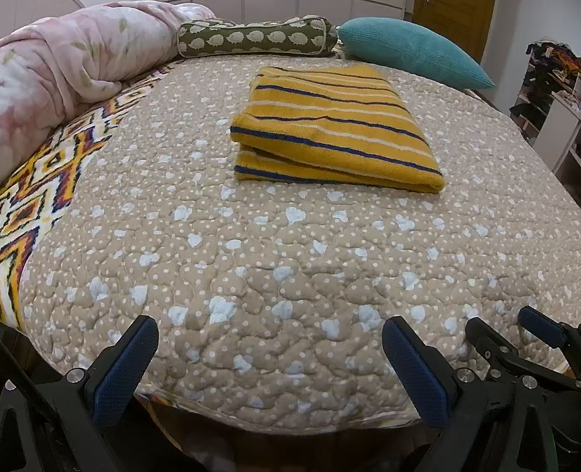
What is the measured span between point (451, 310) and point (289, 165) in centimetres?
18.7

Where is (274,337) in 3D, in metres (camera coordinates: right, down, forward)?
(-0.009, 0.062, 0.155)

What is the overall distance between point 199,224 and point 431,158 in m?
0.23

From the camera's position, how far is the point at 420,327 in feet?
0.54

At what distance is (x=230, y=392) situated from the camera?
0.14 m

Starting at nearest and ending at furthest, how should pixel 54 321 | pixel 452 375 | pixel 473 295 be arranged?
pixel 452 375 < pixel 54 321 < pixel 473 295

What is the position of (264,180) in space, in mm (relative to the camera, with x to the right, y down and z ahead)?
(-24, -53, 246)

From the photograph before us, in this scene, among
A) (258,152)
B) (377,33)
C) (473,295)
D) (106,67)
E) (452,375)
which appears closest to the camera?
(452,375)

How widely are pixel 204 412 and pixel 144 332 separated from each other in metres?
0.08

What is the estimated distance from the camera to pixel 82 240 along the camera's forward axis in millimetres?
176

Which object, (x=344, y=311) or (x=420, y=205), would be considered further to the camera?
(x=420, y=205)

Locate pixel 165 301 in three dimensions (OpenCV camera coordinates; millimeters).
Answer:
(-82, 43, 157)

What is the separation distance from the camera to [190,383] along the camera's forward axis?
0.14 metres

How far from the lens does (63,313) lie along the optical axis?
139mm

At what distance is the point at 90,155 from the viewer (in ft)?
0.93

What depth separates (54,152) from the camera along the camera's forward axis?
288 millimetres

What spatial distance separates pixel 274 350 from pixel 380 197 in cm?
16.8

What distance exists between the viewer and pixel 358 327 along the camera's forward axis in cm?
16.3

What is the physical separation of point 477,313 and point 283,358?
0.16 meters

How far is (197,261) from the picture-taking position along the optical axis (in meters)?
0.18

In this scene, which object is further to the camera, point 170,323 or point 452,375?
point 170,323

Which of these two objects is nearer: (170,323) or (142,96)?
(170,323)

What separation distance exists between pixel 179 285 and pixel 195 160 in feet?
0.51
